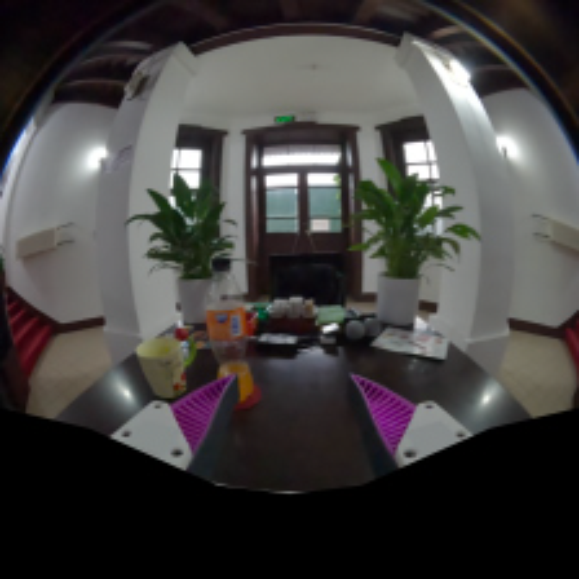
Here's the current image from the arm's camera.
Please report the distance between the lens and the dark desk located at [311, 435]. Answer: 269 millimetres
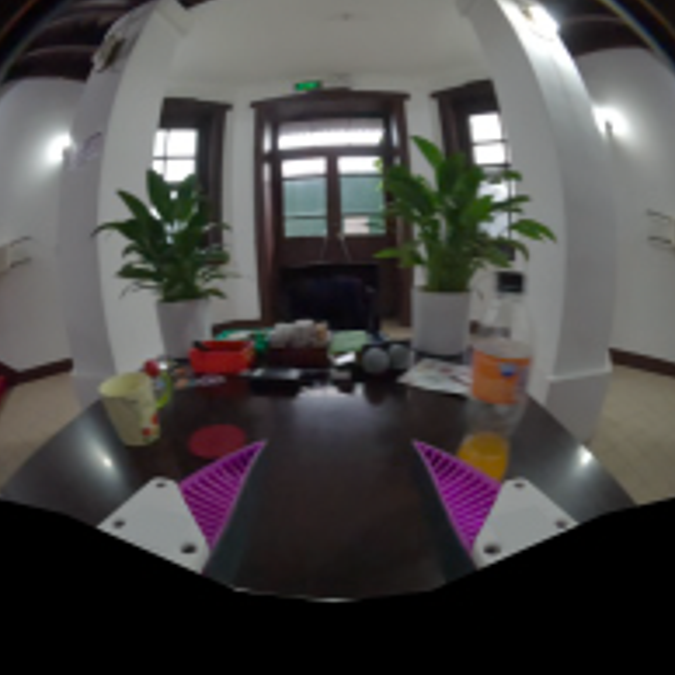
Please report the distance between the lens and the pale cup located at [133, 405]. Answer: 341 millimetres
